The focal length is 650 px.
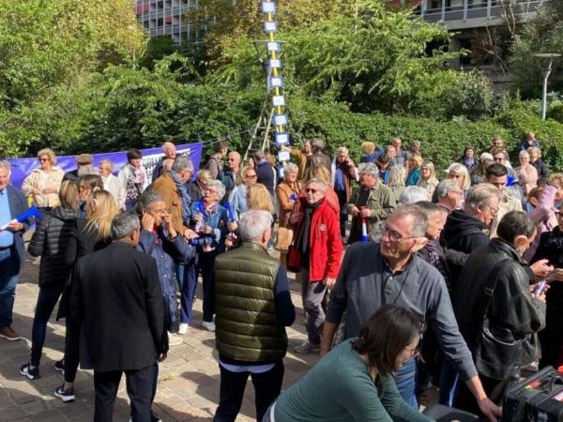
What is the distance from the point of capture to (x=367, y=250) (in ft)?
11.9

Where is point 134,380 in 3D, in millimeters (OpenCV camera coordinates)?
(-923, 1064, 4067)

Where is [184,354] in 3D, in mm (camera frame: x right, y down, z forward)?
(-935, 1377, 6239)

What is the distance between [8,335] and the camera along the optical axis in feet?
21.4

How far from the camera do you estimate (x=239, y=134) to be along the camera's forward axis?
1569cm

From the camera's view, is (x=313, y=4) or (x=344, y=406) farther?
(x=313, y=4)

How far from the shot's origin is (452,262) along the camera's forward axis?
458 cm

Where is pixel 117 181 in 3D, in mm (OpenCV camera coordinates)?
(-2189, -395, 8650)

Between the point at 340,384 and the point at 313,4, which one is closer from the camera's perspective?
the point at 340,384

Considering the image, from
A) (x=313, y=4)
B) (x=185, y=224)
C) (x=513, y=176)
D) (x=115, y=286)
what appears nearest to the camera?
(x=115, y=286)

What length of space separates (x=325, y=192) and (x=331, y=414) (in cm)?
338

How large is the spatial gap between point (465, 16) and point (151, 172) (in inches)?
1556

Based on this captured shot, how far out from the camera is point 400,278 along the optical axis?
349 centimetres

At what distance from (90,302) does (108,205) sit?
105 centimetres

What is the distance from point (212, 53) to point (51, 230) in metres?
30.2

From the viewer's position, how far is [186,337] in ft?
21.9

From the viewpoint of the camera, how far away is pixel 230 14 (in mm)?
33731

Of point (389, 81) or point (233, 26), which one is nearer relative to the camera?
point (389, 81)

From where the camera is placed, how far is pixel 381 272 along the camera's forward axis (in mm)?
3524

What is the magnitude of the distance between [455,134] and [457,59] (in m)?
25.7

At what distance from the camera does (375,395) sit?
2.58 metres

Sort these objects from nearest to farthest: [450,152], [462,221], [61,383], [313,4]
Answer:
1. [462,221]
2. [61,383]
3. [450,152]
4. [313,4]

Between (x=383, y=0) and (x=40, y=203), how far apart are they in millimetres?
25207
